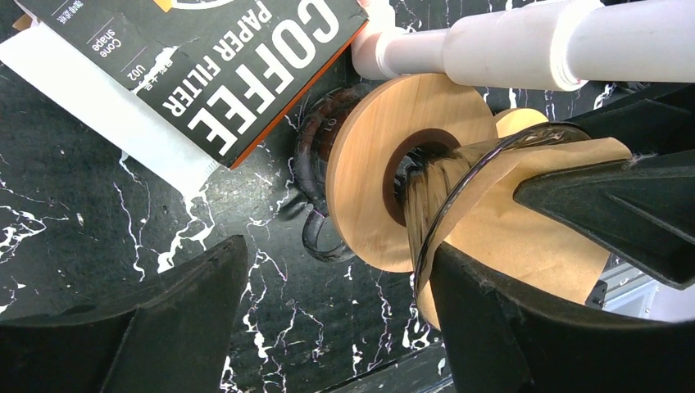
The vector from the paper filter located at (533,246) to the spot at pixel (393,255) has a length of 0.077 m.
Of the paper filter located at (533,246) and the spot at pixel (393,255), the more remote from the camera is the spot at pixel (393,255).
The distance from the camera to the spot at pixel (485,348) is 0.091 m.
Between the spot at pixel (614,264) and the spot at pixel (392,346), the one more in the foreground is the spot at pixel (392,346).
The distance from the camera to the spot at pixel (120,335) is 0.065 m.
The spot at pixel (22,129) lies at roughly 0.206 m from the camera.
The distance between the lens and the spot at pixel (588,122) is 0.189 m.
